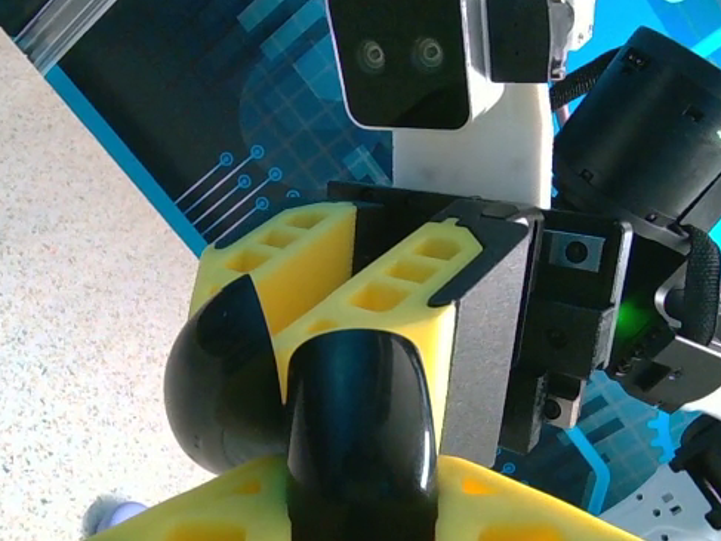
Question: which one closer to camera, the spot at [584, 458] or the spot at [536, 187]?
Answer: the spot at [536, 187]

Question: When you look at this picture and think about how far things are from the camera, which would you say is nearer, the spot at [649, 381] or the spot at [42, 178]?
Answer: the spot at [649, 381]

Question: Depth check: which is nearer the camera, the spot at [521, 168] or the spot at [350, 344]?
Answer: the spot at [350, 344]

